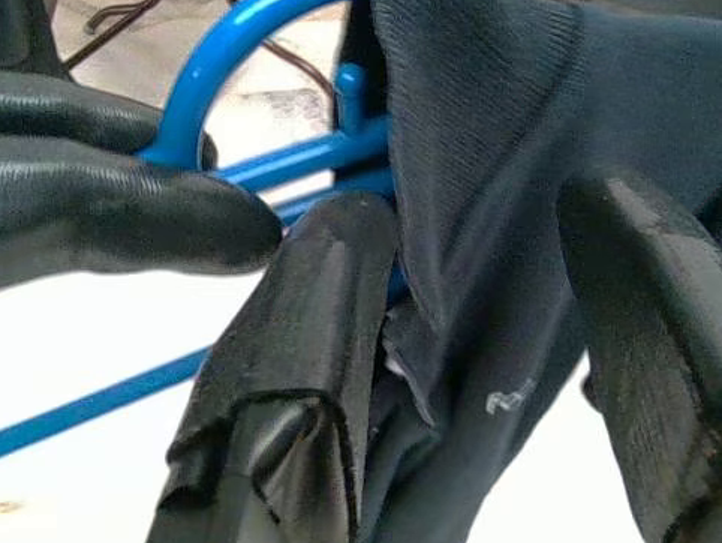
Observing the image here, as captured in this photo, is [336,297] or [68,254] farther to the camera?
[68,254]

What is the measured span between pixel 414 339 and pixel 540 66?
0.071 meters

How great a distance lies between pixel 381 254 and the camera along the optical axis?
0.098 metres

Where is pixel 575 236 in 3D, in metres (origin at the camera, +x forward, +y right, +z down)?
(0.091, 0.033, -0.005)

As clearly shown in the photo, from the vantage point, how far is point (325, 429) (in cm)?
6.3

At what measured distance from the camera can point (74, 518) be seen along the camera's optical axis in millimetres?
779

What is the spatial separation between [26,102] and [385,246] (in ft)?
0.236

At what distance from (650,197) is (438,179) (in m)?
0.042

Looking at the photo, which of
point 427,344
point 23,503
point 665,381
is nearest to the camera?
point 665,381

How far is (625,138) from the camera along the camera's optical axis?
0.125 metres

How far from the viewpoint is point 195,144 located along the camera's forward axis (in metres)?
0.113

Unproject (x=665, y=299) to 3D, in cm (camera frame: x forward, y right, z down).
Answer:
(6.3, 3.2, 0.3)

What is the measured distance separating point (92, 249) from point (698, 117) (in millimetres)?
130

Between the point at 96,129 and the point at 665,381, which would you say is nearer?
the point at 665,381

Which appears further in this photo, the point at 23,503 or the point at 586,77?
the point at 23,503

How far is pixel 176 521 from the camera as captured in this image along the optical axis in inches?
2.63

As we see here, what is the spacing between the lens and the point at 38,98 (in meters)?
0.115

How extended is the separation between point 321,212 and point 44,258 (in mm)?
45

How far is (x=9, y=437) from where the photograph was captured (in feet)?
0.455

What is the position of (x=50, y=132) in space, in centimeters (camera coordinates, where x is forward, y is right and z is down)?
(11.7, -5.8, -2.6)

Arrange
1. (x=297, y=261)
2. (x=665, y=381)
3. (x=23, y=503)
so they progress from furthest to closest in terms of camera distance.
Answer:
(x=23, y=503) > (x=297, y=261) > (x=665, y=381)

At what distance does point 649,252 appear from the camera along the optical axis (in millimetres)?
68

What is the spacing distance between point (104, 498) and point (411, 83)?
82.5 centimetres
